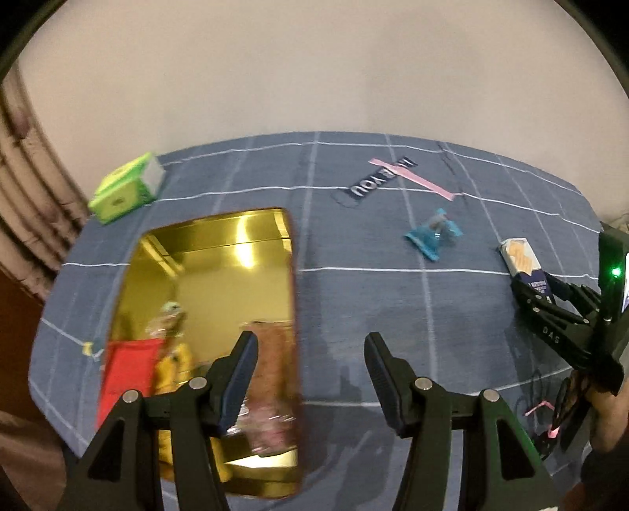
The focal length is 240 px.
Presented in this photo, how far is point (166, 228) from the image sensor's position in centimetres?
22.7

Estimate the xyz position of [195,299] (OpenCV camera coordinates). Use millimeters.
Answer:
(-118, 29, 229)

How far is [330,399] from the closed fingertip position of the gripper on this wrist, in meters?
0.079

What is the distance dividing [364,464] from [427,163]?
394 mm

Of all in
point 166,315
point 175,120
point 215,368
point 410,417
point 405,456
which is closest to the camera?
point 410,417

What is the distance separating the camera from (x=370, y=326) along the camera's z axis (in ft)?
0.661

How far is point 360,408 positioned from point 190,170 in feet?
1.438

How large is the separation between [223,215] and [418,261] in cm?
20.3

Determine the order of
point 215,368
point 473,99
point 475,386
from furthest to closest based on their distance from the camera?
point 473,99 → point 475,386 → point 215,368

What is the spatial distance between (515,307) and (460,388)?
0.380 feet

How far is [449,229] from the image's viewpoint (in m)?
0.224

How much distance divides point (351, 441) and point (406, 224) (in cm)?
22.8

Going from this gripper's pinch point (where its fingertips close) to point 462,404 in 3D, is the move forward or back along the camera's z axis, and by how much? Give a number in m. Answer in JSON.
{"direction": "back", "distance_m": 0.068}

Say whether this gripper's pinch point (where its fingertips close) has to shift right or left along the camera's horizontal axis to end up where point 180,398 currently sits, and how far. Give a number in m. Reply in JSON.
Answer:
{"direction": "left", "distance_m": 0.043}

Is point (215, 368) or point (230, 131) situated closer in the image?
point (215, 368)

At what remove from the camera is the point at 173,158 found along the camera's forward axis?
16.28 inches

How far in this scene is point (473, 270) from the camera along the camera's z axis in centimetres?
21.8

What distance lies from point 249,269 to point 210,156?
0.934 feet

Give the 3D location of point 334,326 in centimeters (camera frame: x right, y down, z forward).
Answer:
(2.1, 4.8, 20.4)

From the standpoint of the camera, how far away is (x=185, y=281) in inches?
9.48

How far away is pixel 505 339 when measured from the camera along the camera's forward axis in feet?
0.569

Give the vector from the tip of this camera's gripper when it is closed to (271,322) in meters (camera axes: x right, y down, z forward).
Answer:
(-0.033, 0.011, 0.077)

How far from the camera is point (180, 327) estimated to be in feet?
0.699

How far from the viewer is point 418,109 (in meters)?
0.326

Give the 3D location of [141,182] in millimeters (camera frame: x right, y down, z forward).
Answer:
(-271, -143, 300)

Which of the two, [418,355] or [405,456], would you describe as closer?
[405,456]

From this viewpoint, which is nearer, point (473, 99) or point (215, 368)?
point (215, 368)
